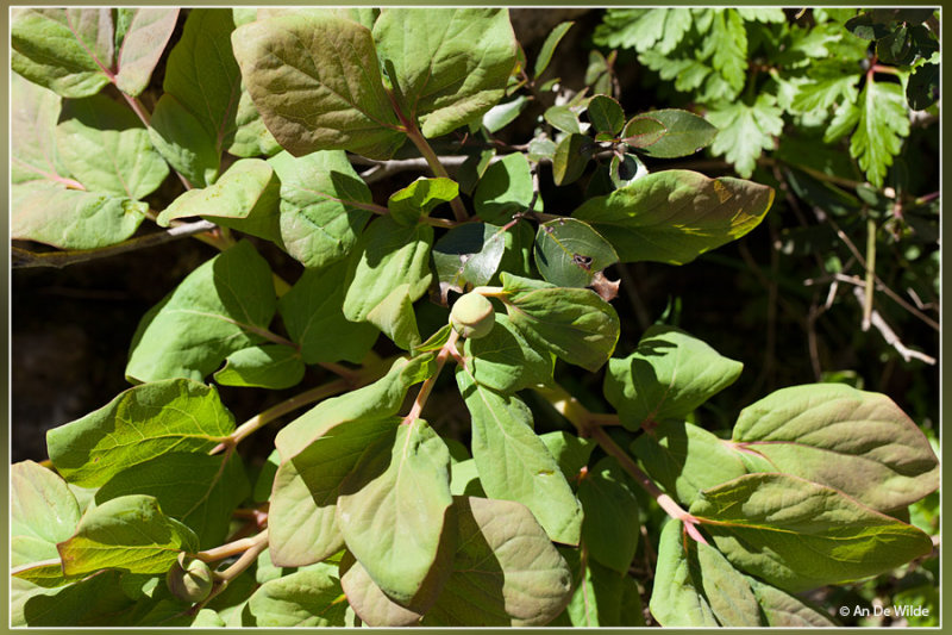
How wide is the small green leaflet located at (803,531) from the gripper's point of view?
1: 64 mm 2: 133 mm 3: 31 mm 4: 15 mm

3

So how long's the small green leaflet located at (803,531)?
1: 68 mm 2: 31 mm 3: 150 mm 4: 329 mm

1

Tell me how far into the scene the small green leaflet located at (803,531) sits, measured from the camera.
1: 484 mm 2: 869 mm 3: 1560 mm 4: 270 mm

4

